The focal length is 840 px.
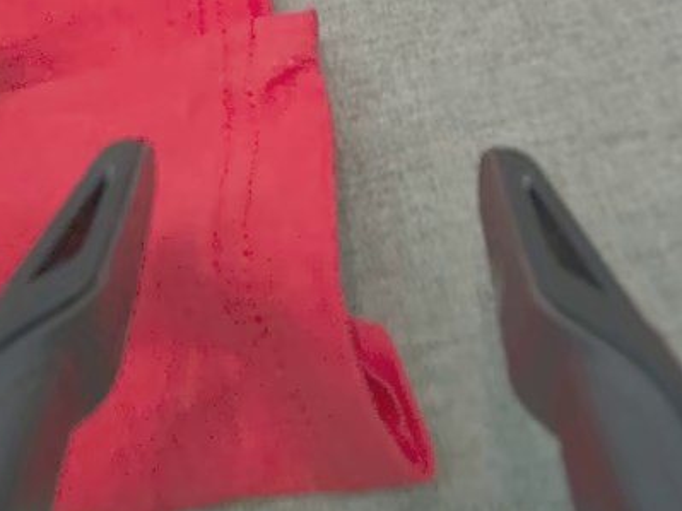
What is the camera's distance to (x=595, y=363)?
7.8cm

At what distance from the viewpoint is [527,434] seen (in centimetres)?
12.4

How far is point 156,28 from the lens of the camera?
163 millimetres

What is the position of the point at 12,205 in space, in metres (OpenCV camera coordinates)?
(-0.057, -0.009, 0.144)

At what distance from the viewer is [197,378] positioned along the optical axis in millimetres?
134

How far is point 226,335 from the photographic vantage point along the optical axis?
13.2 centimetres

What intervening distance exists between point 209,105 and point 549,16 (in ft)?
0.211

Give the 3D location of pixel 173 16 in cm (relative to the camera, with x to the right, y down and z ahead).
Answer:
(-3.4, -4.8, 16.4)

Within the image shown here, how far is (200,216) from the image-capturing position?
0.134 m

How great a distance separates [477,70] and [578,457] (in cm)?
8.6

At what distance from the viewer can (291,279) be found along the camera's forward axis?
127 millimetres

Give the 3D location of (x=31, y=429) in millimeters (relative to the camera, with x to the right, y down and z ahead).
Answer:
(-27, 15, 75)

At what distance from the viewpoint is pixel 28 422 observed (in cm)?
7.4

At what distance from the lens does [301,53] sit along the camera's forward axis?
0.144 meters
